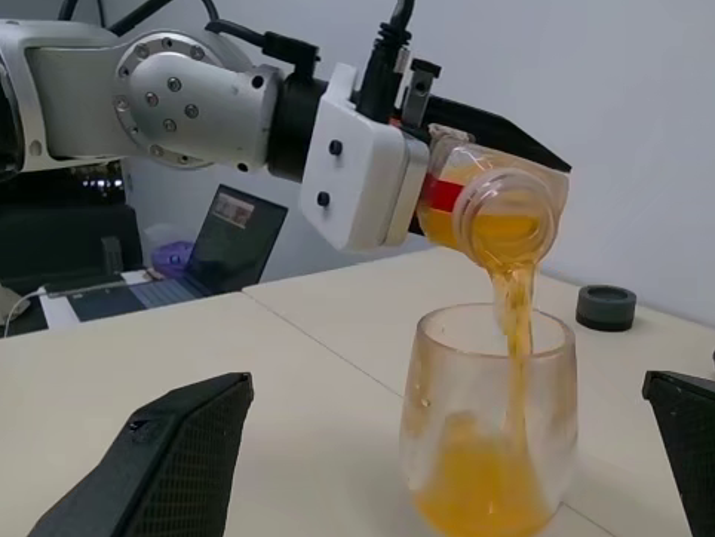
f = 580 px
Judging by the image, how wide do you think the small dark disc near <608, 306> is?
approx. 6.1 cm
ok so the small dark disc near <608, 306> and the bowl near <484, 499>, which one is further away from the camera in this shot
the small dark disc
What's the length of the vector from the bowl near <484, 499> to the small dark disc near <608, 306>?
approx. 48.3 cm
